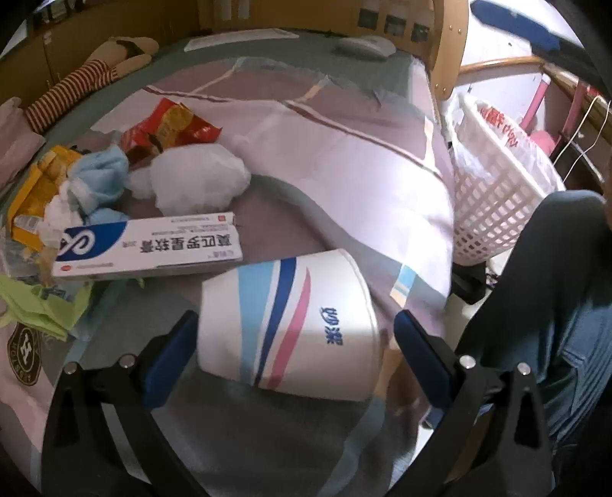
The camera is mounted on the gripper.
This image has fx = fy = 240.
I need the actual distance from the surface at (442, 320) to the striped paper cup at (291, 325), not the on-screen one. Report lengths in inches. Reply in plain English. Estimated: 5.3 inches.
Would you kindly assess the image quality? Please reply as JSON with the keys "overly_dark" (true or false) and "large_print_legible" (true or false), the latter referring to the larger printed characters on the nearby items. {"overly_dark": false, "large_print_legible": true}
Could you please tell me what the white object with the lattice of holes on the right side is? It is a white plastic basket with a plastic bag inside it.
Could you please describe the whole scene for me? A two-fingered gripper is positioned around a white cup with blue and pink stripes, lying on its side on patterned fabric. Nearby are a white box with Chinese text, crumpled plastic and colourful wrappers. Farther back there are wooden panels and a white basket, and a person's leg in dark trousers is visible on the right.
